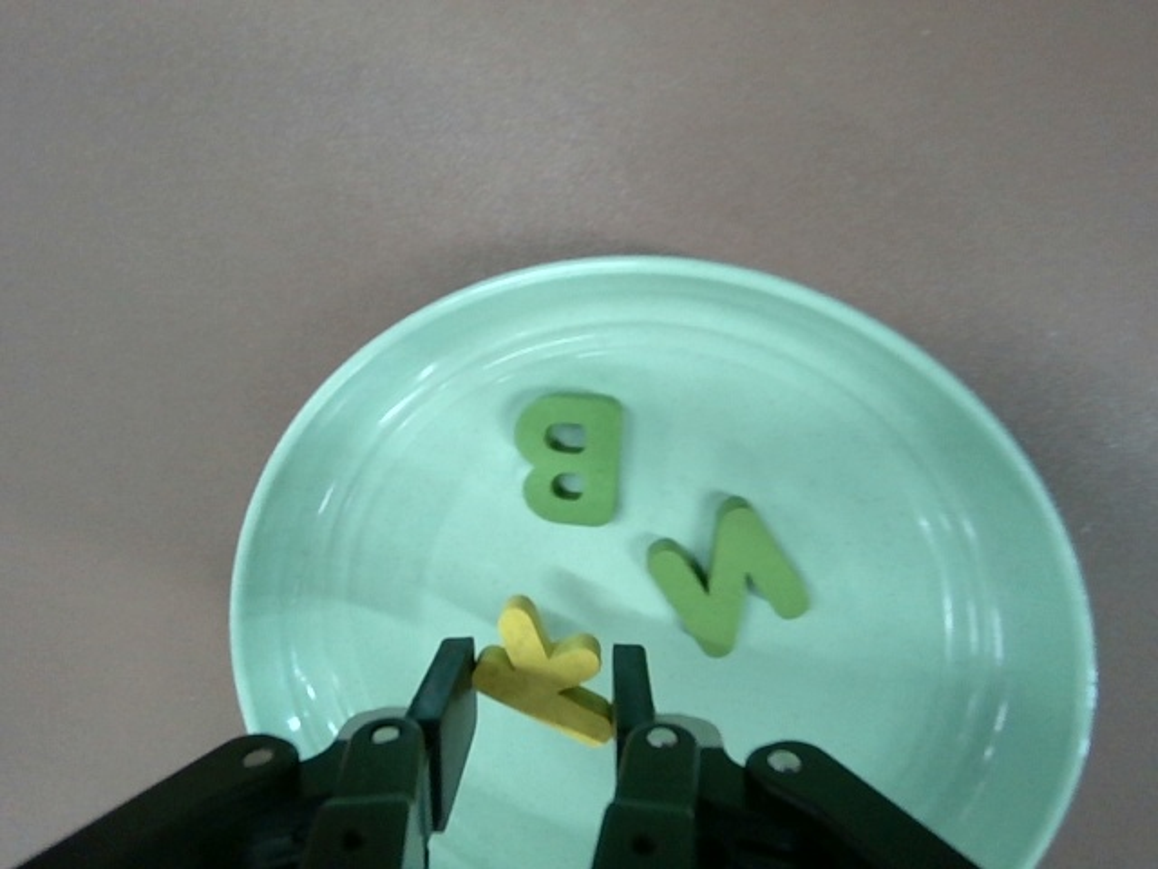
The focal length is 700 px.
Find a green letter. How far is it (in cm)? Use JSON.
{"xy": [569, 433], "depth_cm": 17.2}
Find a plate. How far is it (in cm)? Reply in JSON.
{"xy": [934, 665], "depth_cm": 17.3}
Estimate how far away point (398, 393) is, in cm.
16.7
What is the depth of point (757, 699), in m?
0.185
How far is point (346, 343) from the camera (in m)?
0.181
